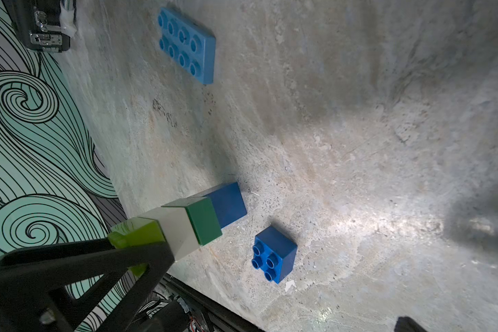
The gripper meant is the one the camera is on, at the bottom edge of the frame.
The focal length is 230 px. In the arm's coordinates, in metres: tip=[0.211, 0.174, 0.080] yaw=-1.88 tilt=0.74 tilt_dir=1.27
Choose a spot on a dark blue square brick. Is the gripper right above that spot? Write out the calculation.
Dark blue square brick: at (275, 254)
Spot straight below the gripper: (360, 240)
Gap right in the image ≈ -0.056 m
Gap up in the image ≈ -0.032 m
Image right, in the arm's axes = (cos(yaw), sin(yaw)) = (cos(-1.88), sin(-1.88)) = (-0.304, -0.953)
Image up, in the arm's axes = (-sin(yaw), cos(yaw)) = (0.953, -0.304)
Move = gap right · image right + gap up · image up = -0.056 · (-0.304, -0.953) + (-0.032) · (0.953, -0.304) = (-0.013, 0.063) m
Target = tip + move = (0.211, 0.174) + (-0.013, 0.063) = (0.198, 0.237) m
Length of the move = √((-0.013)² + 0.063²) = 0.064 m
Lined up (within 0.02 m)? 0.064 ≥ 0.02, so no
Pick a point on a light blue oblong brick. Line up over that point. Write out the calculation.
Light blue oblong brick: at (188, 45)
Spot straight below the gripper: (360, 240)
Gap right in the image ≈ -0.154 m
Gap up in the image ≈ 0.106 m
Image right, in the arm's axes = (cos(yaw), sin(yaw)) = (cos(-1.88), sin(-1.88)) = (-0.304, -0.953)
Image up, in the arm's axes = (-sin(yaw), cos(yaw)) = (0.953, -0.304)
Move = gap right · image right + gap up · image up = -0.154 · (-0.304, -0.953) + 0.106 · (0.953, -0.304) = (0.148, 0.115) m
Target = tip + move = (0.211, 0.174) + (0.148, 0.115) = (0.359, 0.289) m
Length of the move = √(0.148² + 0.115²) = 0.187 m
Lined up to begin with (within 0.02 m)? 0.187 ≥ 0.02, so no
